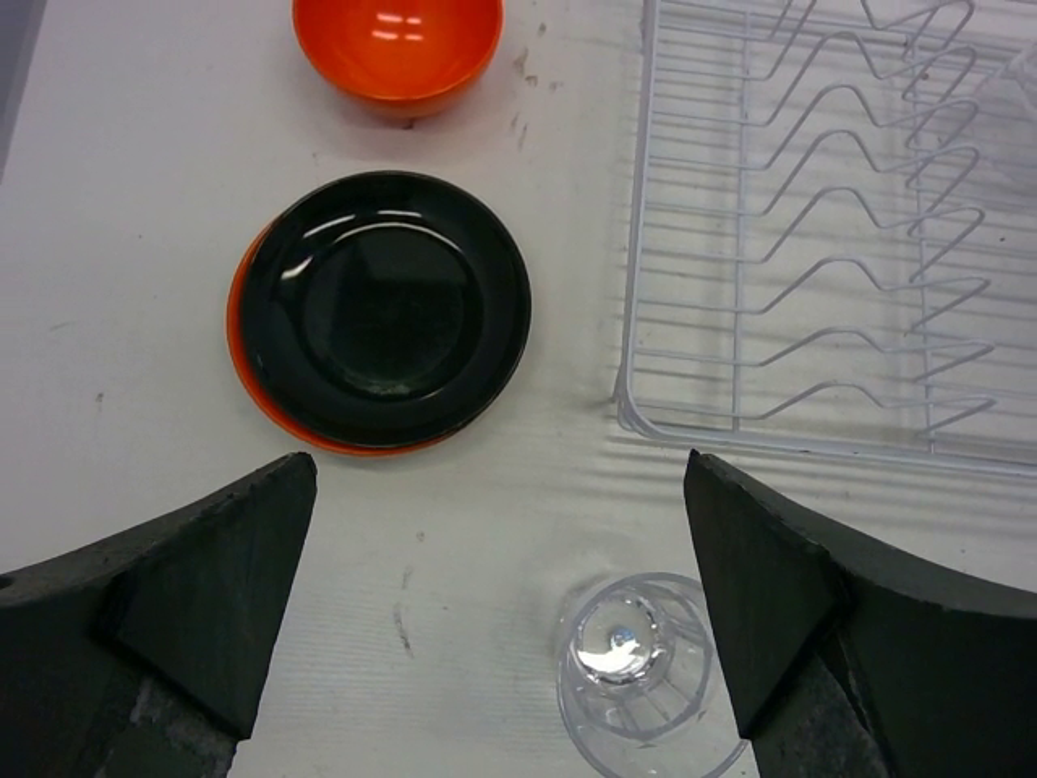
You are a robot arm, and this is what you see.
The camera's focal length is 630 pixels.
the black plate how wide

15.0 cm

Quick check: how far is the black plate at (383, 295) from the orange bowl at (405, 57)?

15.0 cm

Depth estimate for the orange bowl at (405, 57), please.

37.2 cm

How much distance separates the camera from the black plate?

34.1 cm

